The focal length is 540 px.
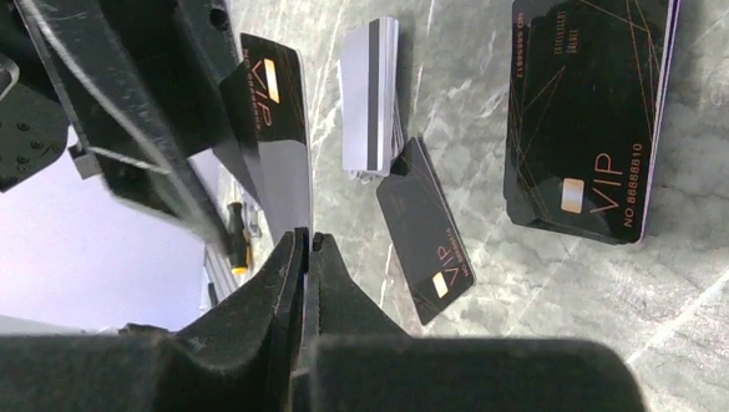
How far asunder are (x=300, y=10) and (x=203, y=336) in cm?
41.8

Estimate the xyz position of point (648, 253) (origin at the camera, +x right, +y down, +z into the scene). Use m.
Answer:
(0.086, 0.014, 0.171)

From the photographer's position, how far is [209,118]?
203 millimetres

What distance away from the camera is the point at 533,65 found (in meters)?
0.199

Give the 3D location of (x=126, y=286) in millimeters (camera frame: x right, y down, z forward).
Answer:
(-369, 125, 822)

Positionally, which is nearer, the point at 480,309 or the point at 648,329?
the point at 648,329

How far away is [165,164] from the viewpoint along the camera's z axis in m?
0.185

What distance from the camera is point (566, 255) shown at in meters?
0.200

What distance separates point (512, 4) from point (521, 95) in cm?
4.3

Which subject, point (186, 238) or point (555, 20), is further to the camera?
point (186, 238)

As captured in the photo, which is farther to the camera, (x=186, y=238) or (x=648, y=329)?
(x=186, y=238)

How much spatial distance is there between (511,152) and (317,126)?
228 millimetres

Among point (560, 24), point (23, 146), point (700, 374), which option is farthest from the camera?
point (23, 146)

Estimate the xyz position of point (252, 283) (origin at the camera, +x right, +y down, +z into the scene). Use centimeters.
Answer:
(-2.2, 1.5, 10.4)

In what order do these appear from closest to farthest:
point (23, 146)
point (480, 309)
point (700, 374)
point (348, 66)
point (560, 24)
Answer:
point (700, 374)
point (560, 24)
point (480, 309)
point (23, 146)
point (348, 66)

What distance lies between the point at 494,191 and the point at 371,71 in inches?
4.45

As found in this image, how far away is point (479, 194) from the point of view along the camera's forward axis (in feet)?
0.797

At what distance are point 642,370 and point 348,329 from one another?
0.430 feet

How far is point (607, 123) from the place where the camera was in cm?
17.0

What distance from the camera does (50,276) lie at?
30.00 inches

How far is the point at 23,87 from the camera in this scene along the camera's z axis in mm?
259

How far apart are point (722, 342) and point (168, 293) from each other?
2.705ft

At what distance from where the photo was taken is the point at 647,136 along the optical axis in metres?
0.159
